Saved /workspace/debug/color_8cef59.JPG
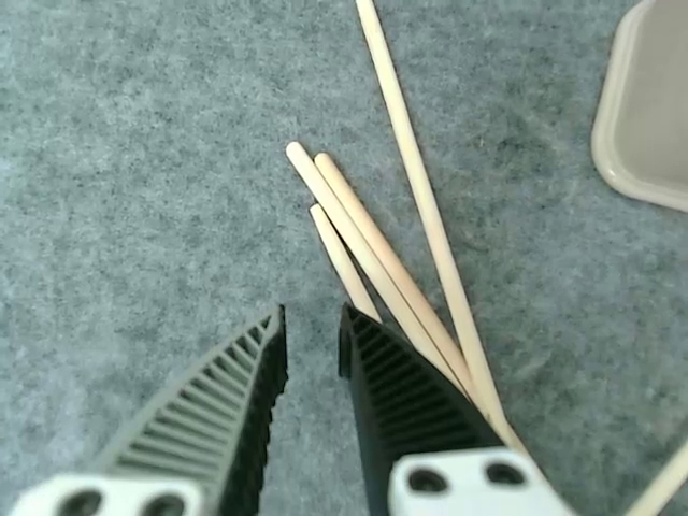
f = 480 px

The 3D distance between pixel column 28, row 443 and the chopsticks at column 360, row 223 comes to 12 cm.
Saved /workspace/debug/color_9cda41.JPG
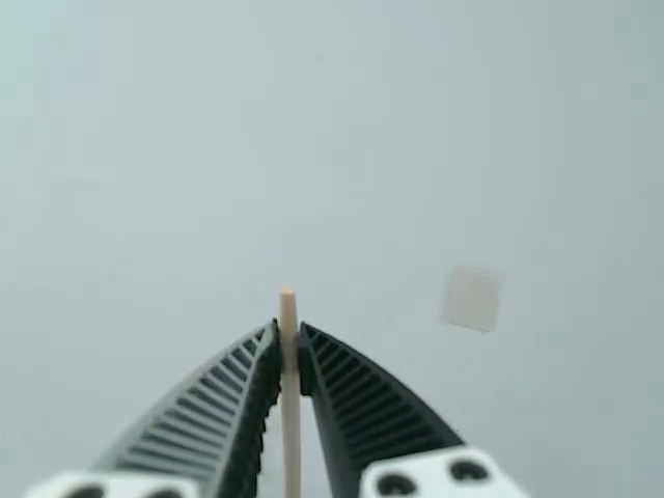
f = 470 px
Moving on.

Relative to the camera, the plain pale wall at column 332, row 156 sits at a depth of 42 cm.
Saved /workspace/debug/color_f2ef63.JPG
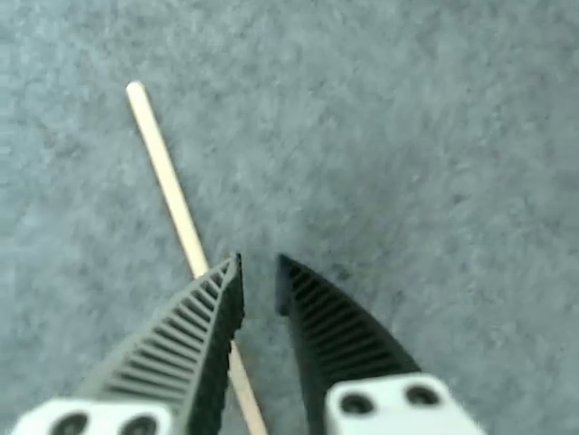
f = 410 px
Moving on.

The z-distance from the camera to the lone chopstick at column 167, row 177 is 15 cm.
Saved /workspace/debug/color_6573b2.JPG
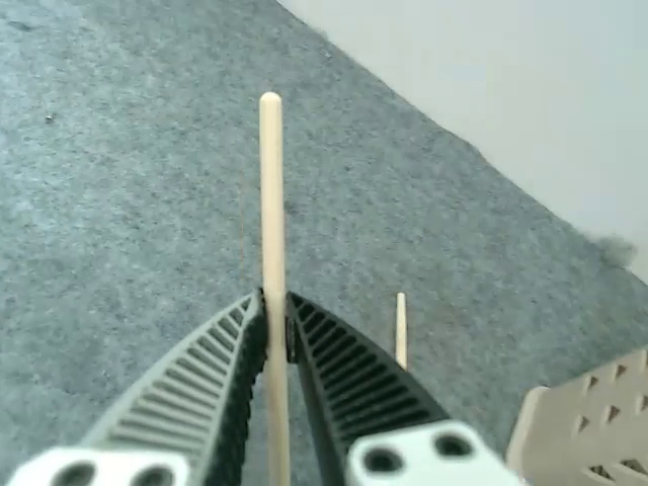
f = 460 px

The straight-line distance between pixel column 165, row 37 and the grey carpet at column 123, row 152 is 12 cm.
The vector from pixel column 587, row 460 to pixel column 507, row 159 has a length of 27 cm.
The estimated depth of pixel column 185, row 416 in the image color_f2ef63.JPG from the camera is 7 cm.
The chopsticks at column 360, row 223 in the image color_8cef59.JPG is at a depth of 16 cm.
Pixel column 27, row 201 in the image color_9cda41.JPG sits 41 cm from the camera.
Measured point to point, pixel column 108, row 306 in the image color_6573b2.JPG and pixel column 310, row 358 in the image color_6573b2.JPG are 14 cm apart.
